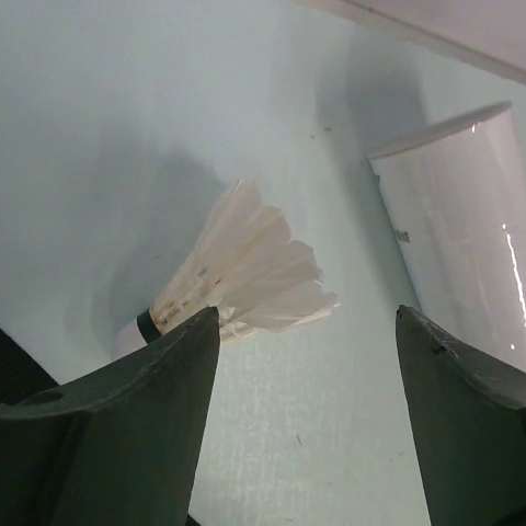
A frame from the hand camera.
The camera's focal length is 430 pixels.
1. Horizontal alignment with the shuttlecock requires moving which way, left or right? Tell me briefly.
My answer: left.
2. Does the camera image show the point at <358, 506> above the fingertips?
No.
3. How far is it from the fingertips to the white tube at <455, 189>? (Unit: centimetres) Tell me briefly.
That's about 8.4 centimetres.
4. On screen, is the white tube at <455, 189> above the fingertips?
Yes.
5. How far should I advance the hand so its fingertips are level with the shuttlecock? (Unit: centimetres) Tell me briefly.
Roughly 3.2 centimetres ahead of the tips.
